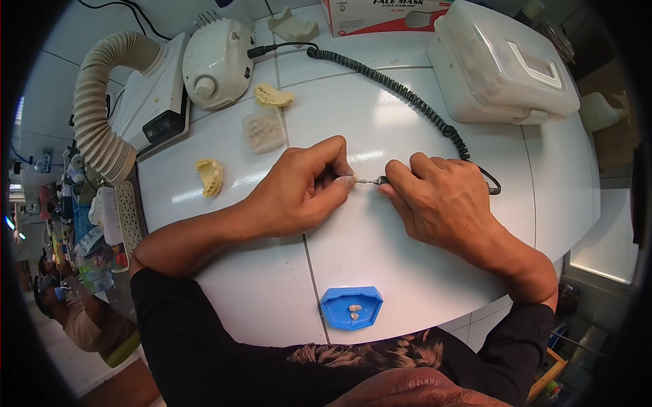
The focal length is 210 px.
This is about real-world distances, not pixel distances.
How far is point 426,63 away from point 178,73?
38.7cm

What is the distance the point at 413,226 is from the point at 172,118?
35.8 cm

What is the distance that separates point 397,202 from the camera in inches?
8.64

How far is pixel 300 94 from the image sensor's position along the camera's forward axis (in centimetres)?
26.9

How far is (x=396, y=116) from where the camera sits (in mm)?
259

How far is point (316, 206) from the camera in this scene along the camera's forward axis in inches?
7.93

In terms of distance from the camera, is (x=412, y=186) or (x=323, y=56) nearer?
(x=412, y=186)

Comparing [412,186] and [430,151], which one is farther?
[430,151]

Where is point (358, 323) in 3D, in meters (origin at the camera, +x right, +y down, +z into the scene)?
(0.042, 0.178, 0.253)

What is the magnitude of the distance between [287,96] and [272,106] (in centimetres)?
2.6

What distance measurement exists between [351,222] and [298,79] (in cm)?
21.8

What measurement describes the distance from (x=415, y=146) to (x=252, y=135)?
21.7 cm

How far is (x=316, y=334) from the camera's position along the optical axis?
269mm

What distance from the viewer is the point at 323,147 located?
0.200 metres

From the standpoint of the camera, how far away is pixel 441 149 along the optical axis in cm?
25.1

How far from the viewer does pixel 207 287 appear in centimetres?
28.8

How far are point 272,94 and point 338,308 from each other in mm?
310

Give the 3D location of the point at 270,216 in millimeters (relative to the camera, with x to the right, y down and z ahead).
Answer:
(-55, 18, 193)

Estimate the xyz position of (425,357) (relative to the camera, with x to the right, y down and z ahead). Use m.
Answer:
(0.144, 0.238, 0.214)

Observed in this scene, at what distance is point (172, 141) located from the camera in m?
0.275
